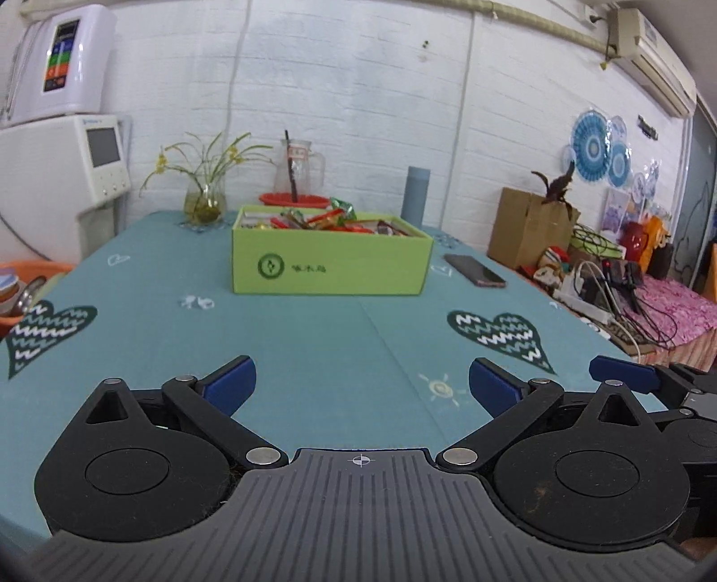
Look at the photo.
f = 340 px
[request] What's the z-distance of the surface at (372, 32) from the camera (centimetres)?
[reply] 76 cm
[request] depth from camera for the surface at (323, 205)
In centimetres, please.
[reply] 80 cm
[request] From the camera, how far is the surface at (258, 477) (centimetres)?
[reply] 5 cm
[request] If I'm looking through this camera, how far away is the surface at (416, 285) (centimetres)?
[reply] 50 cm
[request] Estimate how far from the lens the surface at (595, 196) is. In centimetres, please.
[reply] 119 cm
[request] So how far away from us is the surface at (220, 262) in this picture (centimetres)?
[reply] 53 cm
[request] So how far away from us is the surface at (410, 241) in this picture (centimetres)?
[reply] 47 cm
